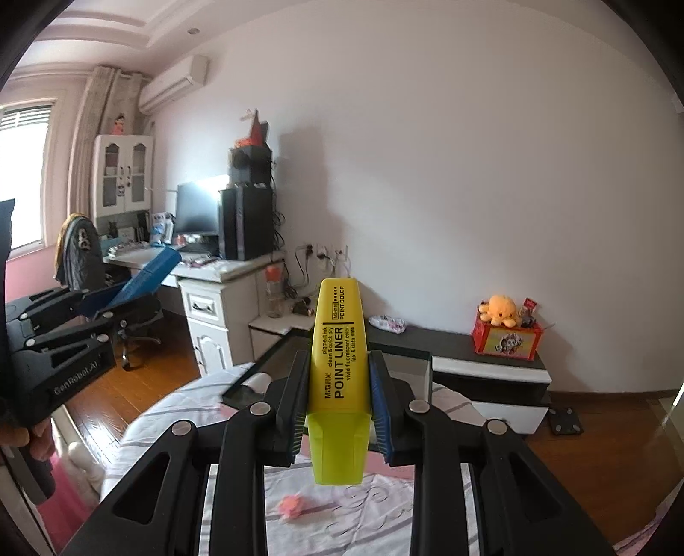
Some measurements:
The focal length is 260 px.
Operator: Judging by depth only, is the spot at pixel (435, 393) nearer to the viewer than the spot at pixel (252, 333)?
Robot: yes
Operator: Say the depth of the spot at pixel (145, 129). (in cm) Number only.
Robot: 166
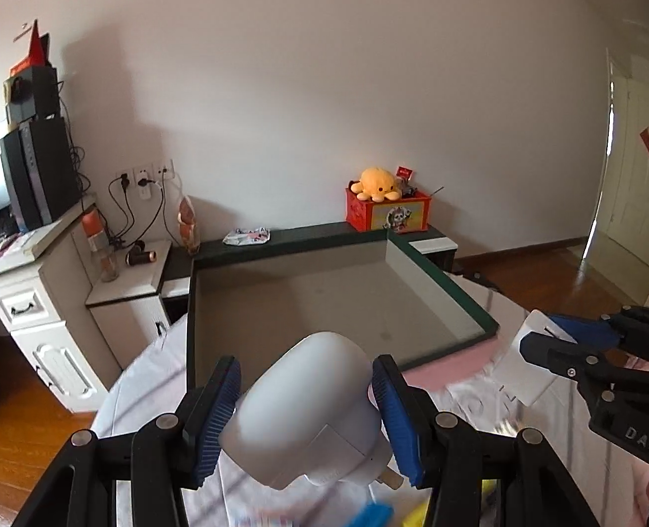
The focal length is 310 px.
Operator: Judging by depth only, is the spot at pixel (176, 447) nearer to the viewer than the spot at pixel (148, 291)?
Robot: yes
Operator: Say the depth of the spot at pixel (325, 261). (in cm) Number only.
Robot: 42
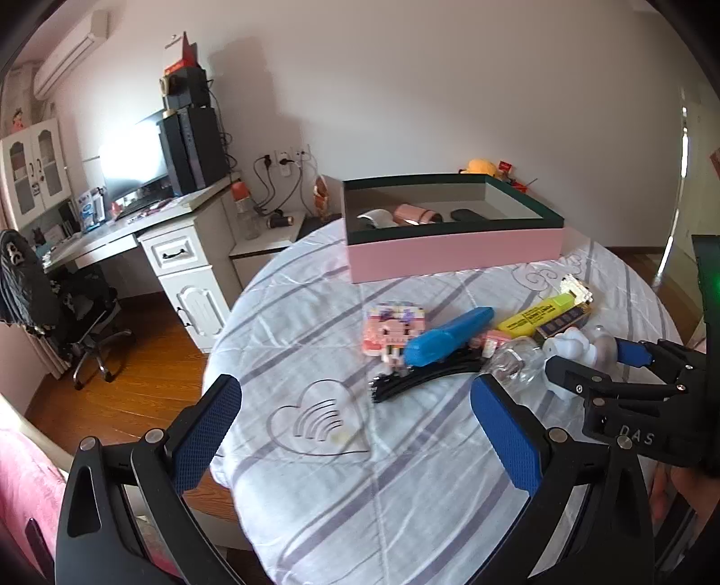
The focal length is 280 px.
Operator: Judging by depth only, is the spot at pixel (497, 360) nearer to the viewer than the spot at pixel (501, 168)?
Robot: yes
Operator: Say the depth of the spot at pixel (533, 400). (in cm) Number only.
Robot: 15
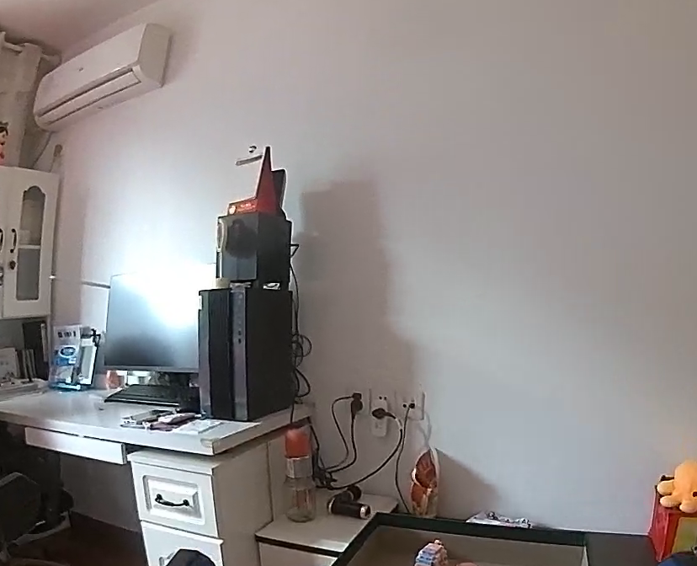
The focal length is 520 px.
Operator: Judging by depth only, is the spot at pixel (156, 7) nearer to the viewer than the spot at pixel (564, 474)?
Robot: no
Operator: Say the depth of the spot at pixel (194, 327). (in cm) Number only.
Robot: 168
